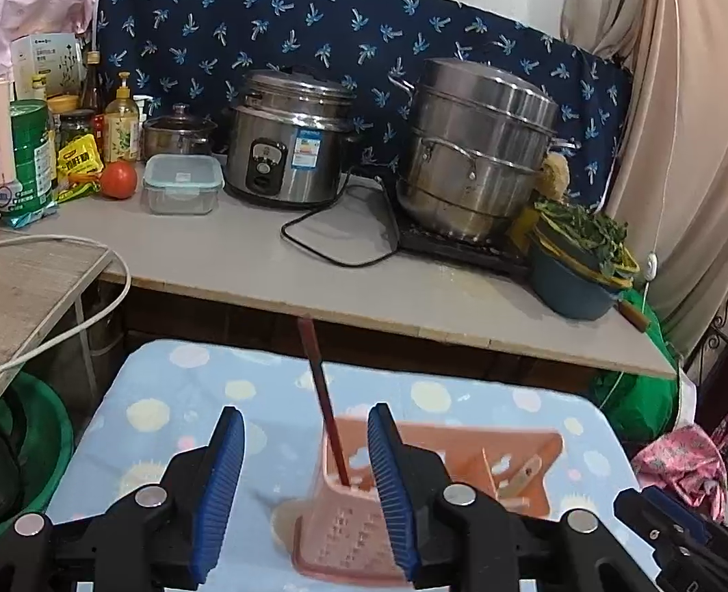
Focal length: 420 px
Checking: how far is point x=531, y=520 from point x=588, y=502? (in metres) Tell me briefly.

Measured point to point, point x=531, y=520 and point x=588, y=502 are 0.461 metres apart.

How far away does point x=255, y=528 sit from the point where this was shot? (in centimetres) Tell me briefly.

The distance from the camera to point x=255, y=528 is 31.3 centimetres.

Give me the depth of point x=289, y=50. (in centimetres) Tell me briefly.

The depth of point x=289, y=50 is 87.6 centimetres.

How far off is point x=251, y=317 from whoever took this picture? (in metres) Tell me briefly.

Point x=251, y=317 lies at roughly 0.621 metres from the camera.

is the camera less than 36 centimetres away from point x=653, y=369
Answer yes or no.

No.

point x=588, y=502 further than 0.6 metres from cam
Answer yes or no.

No.

